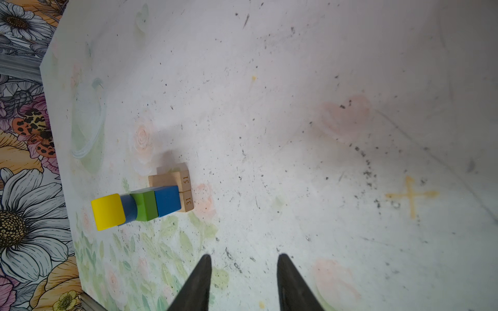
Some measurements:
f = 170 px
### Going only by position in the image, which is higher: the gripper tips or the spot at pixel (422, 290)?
In the image, the gripper tips appear higher than the spot at pixel (422, 290).

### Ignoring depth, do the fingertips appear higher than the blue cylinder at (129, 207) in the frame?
No.

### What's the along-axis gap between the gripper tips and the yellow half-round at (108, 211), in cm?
Approximately 7.6cm.

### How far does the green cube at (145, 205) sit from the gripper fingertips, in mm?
144mm in a straight line.

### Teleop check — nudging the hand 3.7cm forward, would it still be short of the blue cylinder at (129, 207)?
yes

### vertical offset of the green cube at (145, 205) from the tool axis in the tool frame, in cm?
The gripper's vertical error to the green cube at (145, 205), expressed in its own frame, is 3.5cm down.

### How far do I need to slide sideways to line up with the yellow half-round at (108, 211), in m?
About 0.134m to the left, I think.

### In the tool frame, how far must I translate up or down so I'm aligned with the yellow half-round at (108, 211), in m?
It's 0.030m down in the gripper's frame.

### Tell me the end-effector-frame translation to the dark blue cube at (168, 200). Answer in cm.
It's 9.0cm to the left, 4.4cm down and 11.0cm forward in the gripper's frame.

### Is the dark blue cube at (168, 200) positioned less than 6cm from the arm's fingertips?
no

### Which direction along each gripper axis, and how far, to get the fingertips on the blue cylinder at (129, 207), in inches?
In the end effector's own frame, reaching the blue cylinder at (129, 207) takes a move of 4.9in to the left, 1.5in down and 3.6in forward.

